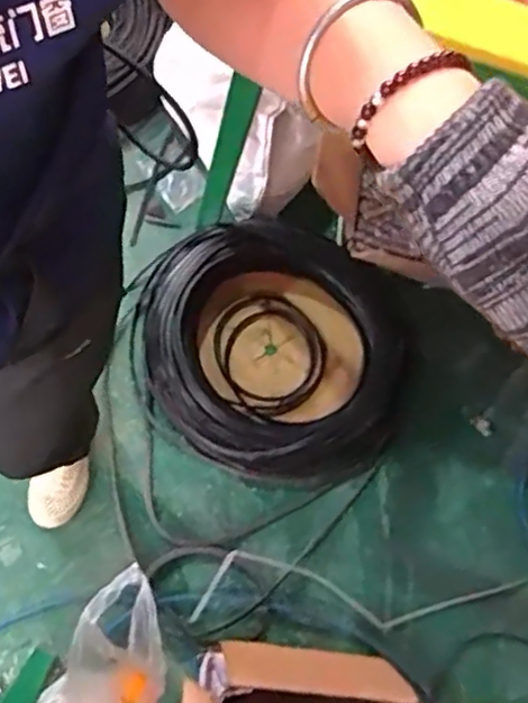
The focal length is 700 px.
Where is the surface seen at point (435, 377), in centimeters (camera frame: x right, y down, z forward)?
(30.0, 4.5, 132.8)

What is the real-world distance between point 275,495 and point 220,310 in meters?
0.340

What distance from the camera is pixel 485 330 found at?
4.316ft

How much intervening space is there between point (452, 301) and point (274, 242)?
332 mm

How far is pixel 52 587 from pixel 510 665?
2.522 ft

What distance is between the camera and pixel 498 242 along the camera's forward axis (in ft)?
0.853

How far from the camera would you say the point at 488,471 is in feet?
4.329

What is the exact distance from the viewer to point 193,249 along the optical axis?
1234 millimetres

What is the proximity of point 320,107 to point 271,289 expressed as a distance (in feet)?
3.237

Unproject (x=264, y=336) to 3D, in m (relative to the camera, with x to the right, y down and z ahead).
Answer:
(-0.004, -0.029, 1.287)

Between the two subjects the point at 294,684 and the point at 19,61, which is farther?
the point at 294,684

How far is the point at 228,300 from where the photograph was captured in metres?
1.282

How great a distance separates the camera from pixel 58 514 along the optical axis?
1166 millimetres

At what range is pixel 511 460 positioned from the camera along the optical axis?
4.350ft

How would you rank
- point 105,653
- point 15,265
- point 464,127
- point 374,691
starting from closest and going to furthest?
point 464,127
point 15,265
point 105,653
point 374,691

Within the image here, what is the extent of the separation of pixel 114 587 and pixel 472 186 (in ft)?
1.995

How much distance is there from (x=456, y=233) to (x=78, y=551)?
1.067 m

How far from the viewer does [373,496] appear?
4.226 ft

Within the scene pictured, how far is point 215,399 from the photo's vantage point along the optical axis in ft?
4.042

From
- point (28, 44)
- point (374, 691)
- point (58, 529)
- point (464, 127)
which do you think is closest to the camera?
point (28, 44)

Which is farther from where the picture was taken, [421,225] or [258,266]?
[258,266]

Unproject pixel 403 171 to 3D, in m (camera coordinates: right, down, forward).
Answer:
(0.050, -0.067, 0.268)

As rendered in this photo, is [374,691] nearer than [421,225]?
No
